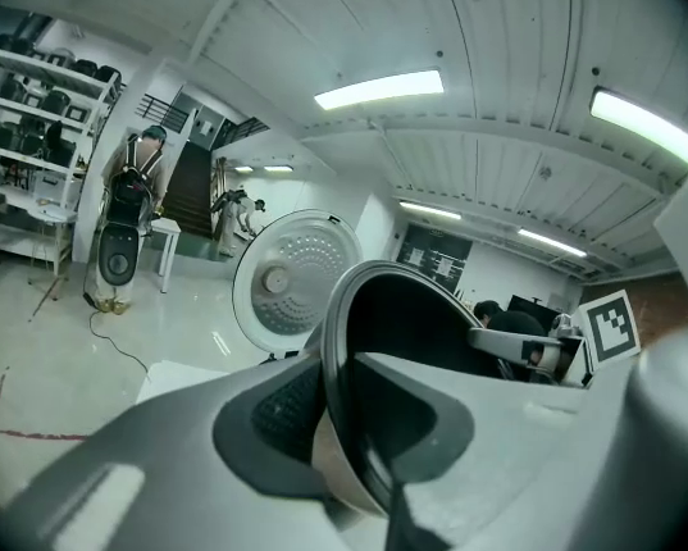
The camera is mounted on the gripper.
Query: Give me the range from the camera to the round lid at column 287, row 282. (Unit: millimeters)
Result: That's 304 mm.
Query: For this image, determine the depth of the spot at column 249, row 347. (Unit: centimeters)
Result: 167.7 cm.
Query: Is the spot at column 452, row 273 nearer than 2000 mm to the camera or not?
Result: nope
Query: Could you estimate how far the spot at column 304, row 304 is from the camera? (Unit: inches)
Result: That's 13.9 in.
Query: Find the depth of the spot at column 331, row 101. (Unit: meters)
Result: It's 1.379 m away.
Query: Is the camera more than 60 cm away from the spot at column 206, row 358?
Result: yep
